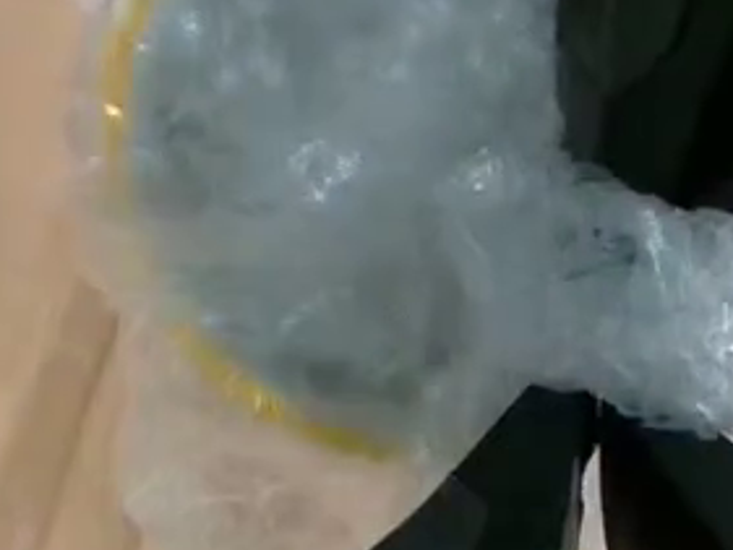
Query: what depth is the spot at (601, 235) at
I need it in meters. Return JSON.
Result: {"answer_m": 0.101}
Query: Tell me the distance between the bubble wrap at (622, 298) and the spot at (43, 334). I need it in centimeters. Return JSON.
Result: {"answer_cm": 12.6}
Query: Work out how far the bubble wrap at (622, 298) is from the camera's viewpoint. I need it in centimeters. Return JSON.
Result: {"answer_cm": 9.7}
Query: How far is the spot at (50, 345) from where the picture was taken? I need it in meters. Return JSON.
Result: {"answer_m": 0.182}
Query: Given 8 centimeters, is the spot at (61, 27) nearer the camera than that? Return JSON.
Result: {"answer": false}
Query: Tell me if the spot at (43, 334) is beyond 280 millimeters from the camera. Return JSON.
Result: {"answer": false}
